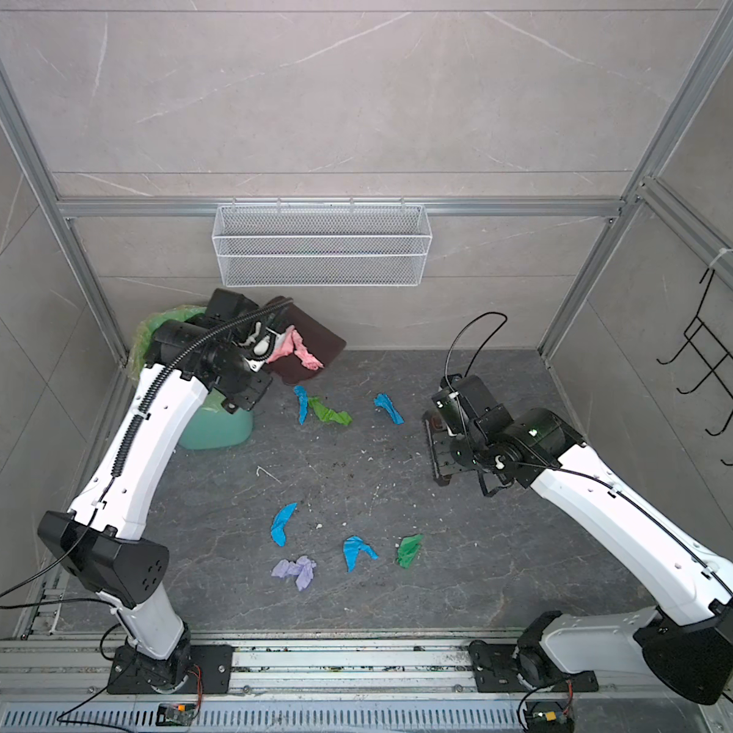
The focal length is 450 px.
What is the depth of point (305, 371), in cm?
78.1
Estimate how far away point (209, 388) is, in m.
0.515
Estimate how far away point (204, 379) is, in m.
0.501
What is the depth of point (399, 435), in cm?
106.2
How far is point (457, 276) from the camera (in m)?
1.089
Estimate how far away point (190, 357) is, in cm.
48.7
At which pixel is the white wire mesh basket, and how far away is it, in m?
(253, 246), 0.913 m
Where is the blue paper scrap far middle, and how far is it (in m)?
(383, 400), 1.107 m
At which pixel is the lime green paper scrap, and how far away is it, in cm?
(339, 416), 106.9 cm
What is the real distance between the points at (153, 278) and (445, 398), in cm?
81.6
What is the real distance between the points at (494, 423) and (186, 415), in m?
0.372
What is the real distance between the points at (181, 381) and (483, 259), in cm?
84.2
